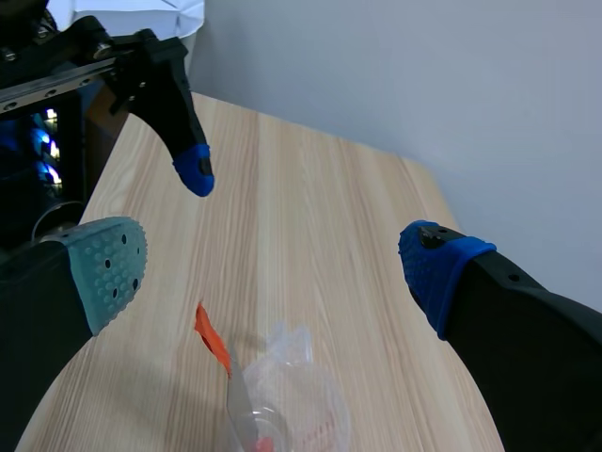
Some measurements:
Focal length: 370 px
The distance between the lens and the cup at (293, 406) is 35.7 centimeters.
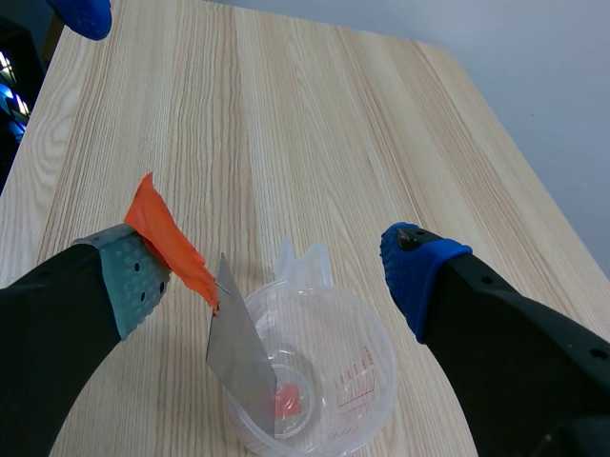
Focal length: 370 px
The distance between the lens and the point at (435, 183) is 43.9 centimeters.
